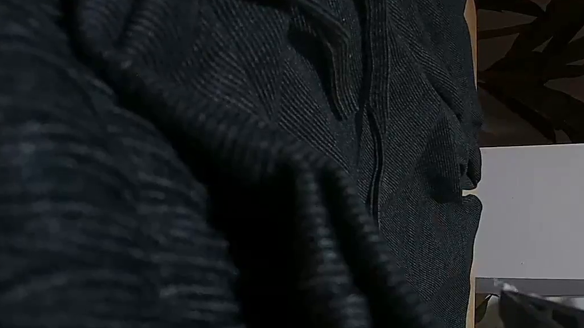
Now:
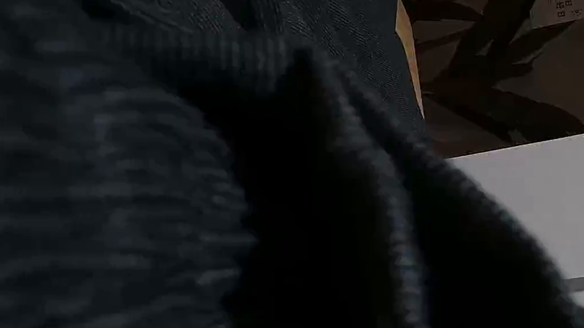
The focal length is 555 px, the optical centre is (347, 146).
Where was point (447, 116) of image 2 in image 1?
[497, 107]
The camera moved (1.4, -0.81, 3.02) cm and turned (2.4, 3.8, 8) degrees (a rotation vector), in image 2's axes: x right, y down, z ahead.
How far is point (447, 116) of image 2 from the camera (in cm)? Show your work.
In image 1: (497, 107)
Lens distortion: small
With the camera's turn undone = (497, 107) rotated by (-2.4, -3.8, -8) degrees = (453, 113)
Parallax in x = 453 - 447 = 6 px, too small to triangulate
Depth by eye ~ 126.2 cm
